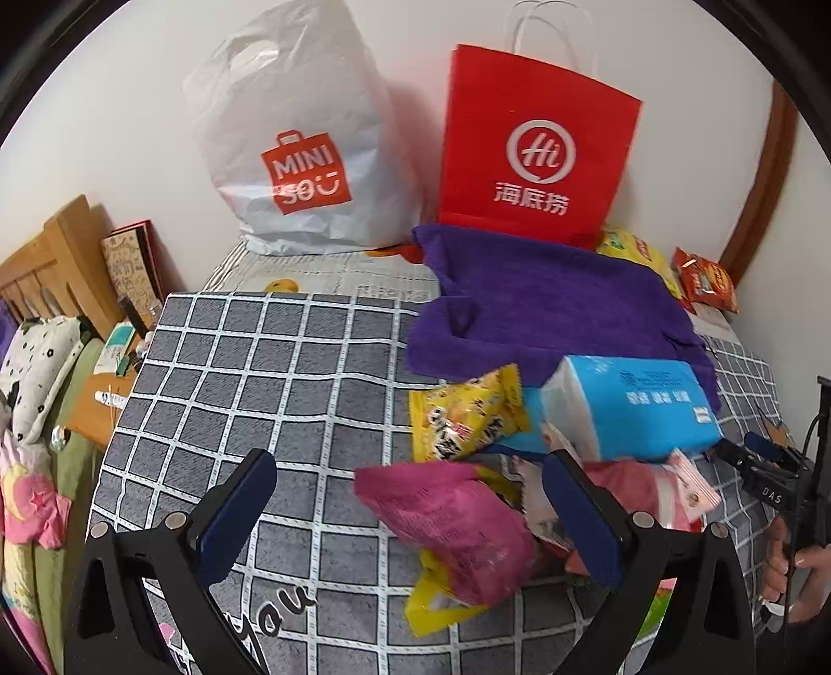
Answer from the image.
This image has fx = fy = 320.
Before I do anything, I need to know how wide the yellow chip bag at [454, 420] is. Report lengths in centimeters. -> ~4.6 cm.
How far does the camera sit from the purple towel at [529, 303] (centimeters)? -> ~33.0 cm.
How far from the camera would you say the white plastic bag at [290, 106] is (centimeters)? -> ~21.9 cm.
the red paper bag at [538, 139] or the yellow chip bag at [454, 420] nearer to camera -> The yellow chip bag.
